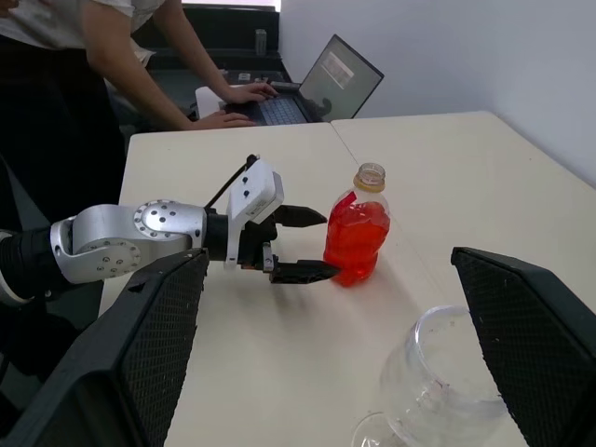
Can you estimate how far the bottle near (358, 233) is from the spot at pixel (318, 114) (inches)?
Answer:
about 32.4 in
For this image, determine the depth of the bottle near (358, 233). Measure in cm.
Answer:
about 38.5 cm
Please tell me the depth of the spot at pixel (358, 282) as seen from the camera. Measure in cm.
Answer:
about 44.8 cm
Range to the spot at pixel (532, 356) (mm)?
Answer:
about 71 mm
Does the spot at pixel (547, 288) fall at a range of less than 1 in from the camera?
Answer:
no
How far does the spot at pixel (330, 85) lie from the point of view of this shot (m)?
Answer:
about 1.122 m
